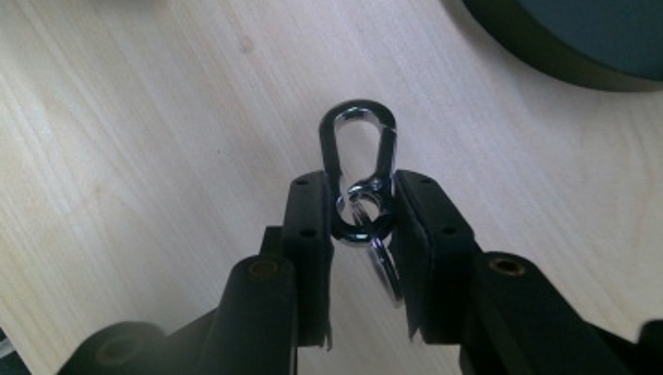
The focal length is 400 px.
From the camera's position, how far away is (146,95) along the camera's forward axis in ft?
0.504

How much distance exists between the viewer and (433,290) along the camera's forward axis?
77 millimetres

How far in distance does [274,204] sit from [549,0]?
0.412 feet

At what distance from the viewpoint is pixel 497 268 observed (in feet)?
0.231

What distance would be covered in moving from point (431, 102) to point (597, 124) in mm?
62

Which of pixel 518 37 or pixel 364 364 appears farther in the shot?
pixel 364 364

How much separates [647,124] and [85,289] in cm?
22.9

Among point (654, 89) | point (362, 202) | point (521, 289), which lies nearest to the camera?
point (521, 289)

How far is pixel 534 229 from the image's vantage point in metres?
0.156

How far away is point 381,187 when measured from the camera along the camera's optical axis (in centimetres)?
10.7

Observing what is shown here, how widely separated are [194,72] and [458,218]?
0.117 metres

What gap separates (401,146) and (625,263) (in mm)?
98

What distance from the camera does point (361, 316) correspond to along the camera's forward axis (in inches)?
6.40

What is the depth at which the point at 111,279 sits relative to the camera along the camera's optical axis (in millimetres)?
164

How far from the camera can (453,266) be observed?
0.246ft

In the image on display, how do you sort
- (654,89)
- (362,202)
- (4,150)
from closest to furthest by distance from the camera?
(362,202)
(654,89)
(4,150)

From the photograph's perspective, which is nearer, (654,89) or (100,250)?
(654,89)

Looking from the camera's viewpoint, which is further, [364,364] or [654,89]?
[364,364]

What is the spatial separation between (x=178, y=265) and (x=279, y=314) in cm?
11.6

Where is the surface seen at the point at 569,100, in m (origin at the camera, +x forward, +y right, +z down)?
(0.149, 0.088, -0.032)

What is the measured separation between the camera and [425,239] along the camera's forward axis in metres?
0.077

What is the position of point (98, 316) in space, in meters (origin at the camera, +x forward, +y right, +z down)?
(0.167, -0.098, 0.054)

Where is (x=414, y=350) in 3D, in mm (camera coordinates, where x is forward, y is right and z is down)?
(164, 34, 66)
